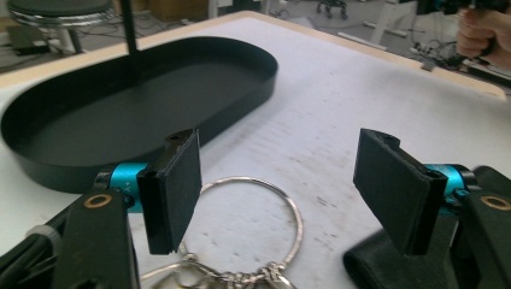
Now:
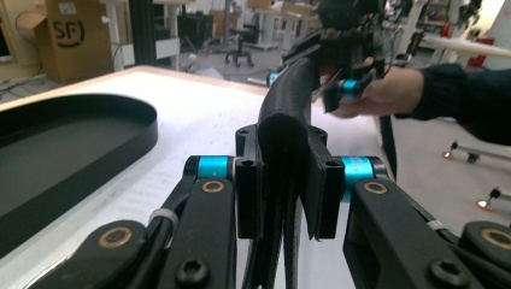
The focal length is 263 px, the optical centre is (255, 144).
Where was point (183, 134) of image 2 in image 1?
[297, 88]
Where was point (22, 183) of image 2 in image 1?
[172, 112]
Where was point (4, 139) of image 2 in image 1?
[152, 71]
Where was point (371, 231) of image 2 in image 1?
on the gripper
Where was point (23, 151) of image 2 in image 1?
[167, 83]
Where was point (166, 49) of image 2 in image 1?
out of view
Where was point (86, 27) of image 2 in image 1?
out of view
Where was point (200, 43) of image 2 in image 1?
out of view
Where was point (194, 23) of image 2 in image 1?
out of view
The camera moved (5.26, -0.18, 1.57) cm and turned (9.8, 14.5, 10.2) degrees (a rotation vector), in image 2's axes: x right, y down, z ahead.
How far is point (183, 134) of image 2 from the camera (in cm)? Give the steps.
Match in image 1: (297, 88)
Lens distortion: small
Corrected for the turn = (297, 88) rotated by (-9.8, -14.5, -10.2) degrees = (224, 133)
Shift in x = 224 - 183 = 41 px
Pixels from centre = 224 - 255 = -31 px
Depth = (focal length * move right - pixels from centre * move ahead) / shift = (263 * 5.26 - (-31) * 1.57) / 41 = (1383.38 - (-48.67)) / 41 = 1432.05 / 41 = 34.9 cm
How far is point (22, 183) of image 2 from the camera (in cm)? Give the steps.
Match in image 1: (172, 112)
Lens distortion: small
Corrected for the turn = (172, 112) rotated by (-9.8, -14.5, -10.2) degrees = (90, 180)
Shift in x = 90 - 22 = 68 px
Pixels from centre = 90 - 255 = -165 px
Depth = (focal length * move right - pixels from centre * move ahead) / shift = (263 * 5.26 - (-165) * 1.57) / 68 = (1383.38 - (-259.05)) / 68 = 1642.43 / 68 = 24.2 cm
